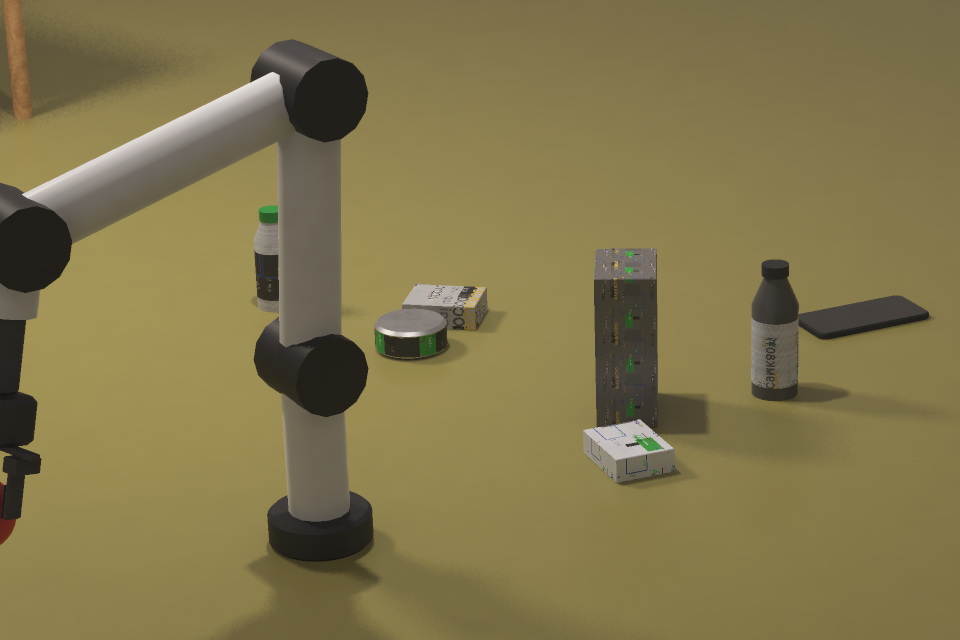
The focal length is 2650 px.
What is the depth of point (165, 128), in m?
2.427
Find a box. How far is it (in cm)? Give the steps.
Location: (626, 336)
Opposite edges: (625, 249), (627, 421)
Span in pixels = sqrt((627 - 625)^2 + (421 - 249)^2) = 172 px
Real span ≈ 18.8 cm
Depth = focal length * real span / span in pixels = 2650 * 18.8 / 172 = 289.7 cm
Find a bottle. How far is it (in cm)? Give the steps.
Location: (774, 335)
Opposite edges: (775, 259), (775, 400)
Span in pixels = 400 - 259 = 141 px
Real span ≈ 15.9 cm
Depth = focal length * real span / span in pixels = 2650 * 15.9 / 141 = 298.8 cm
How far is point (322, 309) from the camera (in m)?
2.533
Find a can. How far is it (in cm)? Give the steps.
Location: (410, 334)
Opposite edges: (375, 334), (446, 334)
Span in pixels = 446 - 375 = 71 px
Real span ≈ 8.3 cm
Depth = focal length * real span / span in pixels = 2650 * 8.3 / 71 = 309.8 cm
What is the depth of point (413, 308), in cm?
317.7
